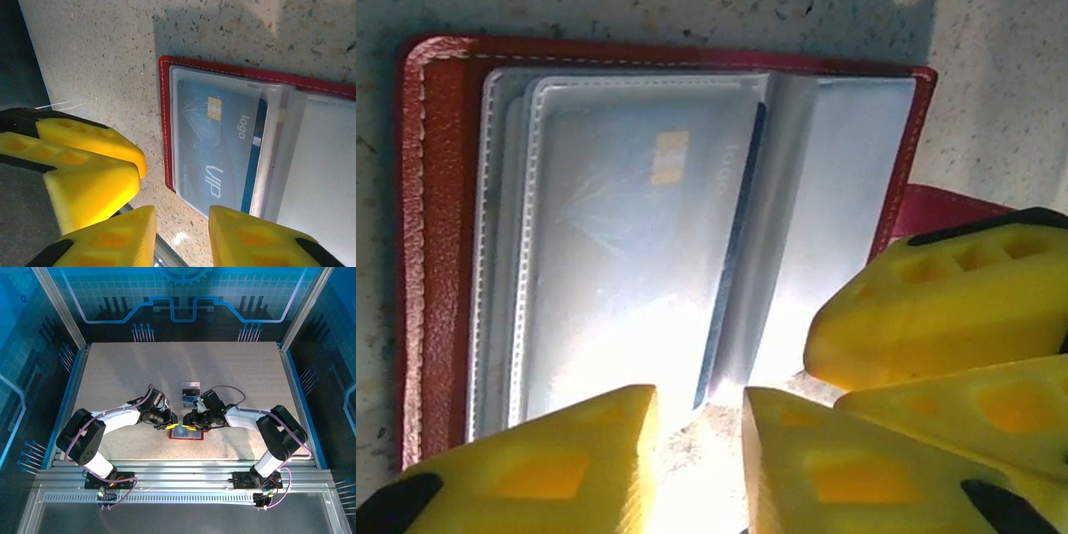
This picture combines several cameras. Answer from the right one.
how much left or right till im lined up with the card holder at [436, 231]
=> Probably 0.042 meters to the left.
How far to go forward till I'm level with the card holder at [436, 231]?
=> Still 0.012 meters.
